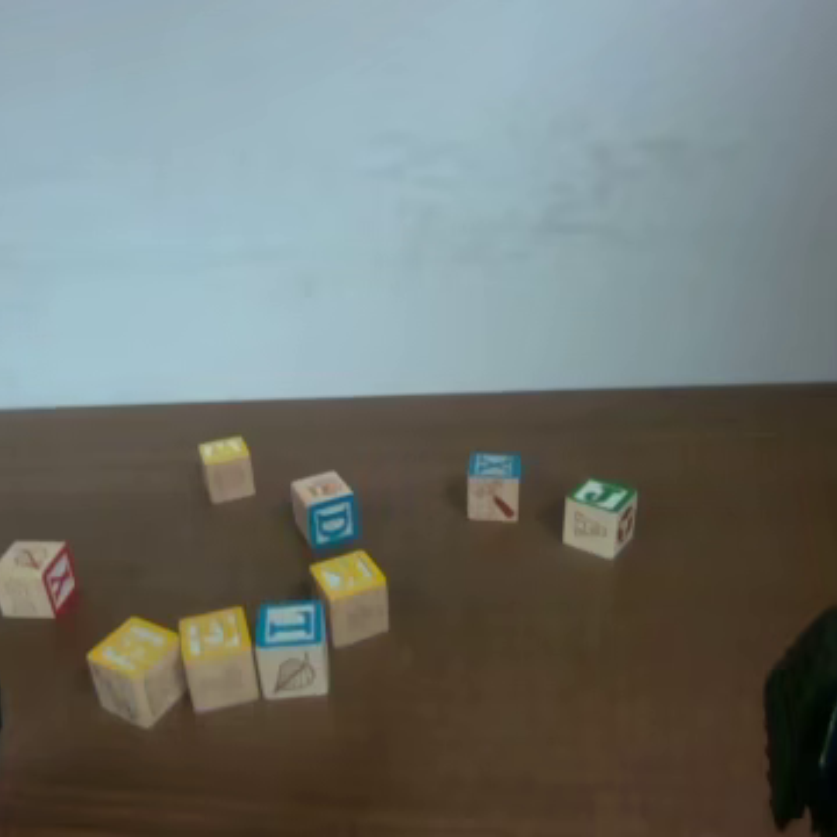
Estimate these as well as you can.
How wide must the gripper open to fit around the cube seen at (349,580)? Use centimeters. Approximately 3.1cm.
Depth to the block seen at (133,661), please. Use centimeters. Approximately 32.9cm.
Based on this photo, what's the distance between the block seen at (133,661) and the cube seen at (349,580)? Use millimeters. Approximately 107mm.
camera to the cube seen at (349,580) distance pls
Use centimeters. Approximately 37.0cm.
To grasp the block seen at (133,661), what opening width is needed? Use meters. Approximately 0.046m.
